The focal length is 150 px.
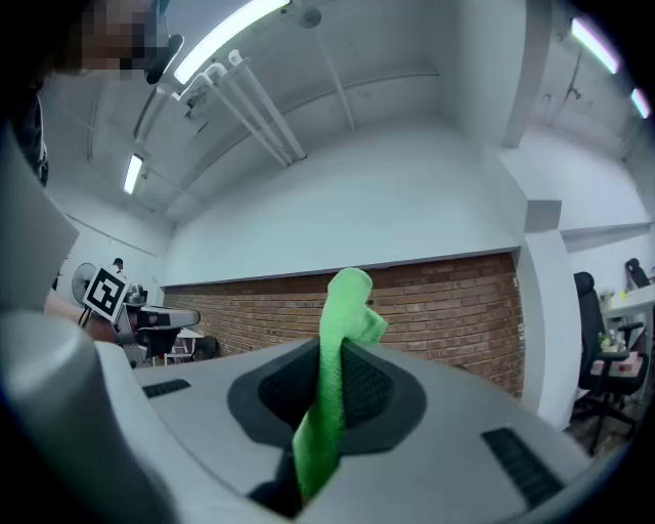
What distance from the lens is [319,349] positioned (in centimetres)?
9.8

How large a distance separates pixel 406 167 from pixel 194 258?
2876 mm

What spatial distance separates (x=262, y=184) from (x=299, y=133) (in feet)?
2.555

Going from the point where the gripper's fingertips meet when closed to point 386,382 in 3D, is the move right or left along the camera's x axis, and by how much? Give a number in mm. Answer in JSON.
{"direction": "right", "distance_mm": 31}

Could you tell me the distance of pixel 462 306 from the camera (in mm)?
767

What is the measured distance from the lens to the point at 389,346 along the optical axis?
0.861 meters

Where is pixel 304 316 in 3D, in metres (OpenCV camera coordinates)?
(-0.200, 0.414, 1.132)

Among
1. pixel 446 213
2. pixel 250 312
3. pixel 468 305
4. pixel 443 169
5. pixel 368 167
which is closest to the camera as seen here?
pixel 468 305

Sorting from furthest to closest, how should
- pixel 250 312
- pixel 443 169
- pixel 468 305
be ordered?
pixel 250 312 → pixel 443 169 → pixel 468 305

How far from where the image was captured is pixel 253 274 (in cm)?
128.2

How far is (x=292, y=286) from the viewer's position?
1.257 meters

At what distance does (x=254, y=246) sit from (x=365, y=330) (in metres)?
1.497

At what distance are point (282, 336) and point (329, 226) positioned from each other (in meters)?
0.939

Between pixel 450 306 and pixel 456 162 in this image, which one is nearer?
pixel 450 306

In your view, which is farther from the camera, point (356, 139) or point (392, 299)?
point (356, 139)

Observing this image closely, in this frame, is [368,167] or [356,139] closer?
[368,167]

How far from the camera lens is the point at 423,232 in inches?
34.11

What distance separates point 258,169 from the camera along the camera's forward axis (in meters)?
1.891

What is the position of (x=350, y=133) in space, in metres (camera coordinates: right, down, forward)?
(0.224, -1.452, 1.428)

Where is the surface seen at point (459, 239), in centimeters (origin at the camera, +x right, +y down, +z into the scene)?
(77.5, -13.7, 76.9)

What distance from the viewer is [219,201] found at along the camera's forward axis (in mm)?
2099

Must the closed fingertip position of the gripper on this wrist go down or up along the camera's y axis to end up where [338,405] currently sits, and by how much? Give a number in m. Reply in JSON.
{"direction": "down", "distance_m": 0.051}

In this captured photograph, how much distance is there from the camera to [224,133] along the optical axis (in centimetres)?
143.5

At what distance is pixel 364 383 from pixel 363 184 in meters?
1.295

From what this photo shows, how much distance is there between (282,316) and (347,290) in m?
1.230

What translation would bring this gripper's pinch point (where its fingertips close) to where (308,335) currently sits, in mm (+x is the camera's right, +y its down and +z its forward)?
(-156, 486, 968)

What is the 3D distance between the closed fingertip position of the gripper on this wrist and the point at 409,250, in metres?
0.913
